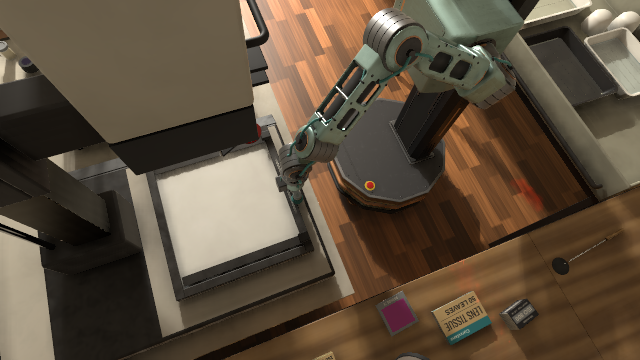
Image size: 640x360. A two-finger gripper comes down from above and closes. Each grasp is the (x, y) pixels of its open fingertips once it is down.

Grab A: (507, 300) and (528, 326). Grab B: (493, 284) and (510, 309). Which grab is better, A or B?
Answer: A

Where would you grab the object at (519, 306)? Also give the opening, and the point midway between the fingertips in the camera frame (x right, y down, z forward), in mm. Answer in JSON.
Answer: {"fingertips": [[506, 301], [526, 327]], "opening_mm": 64, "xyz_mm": [440, 301, 838]}

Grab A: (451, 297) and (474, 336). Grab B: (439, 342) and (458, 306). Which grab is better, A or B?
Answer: A

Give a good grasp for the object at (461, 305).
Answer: [[451, 298], [472, 337]]

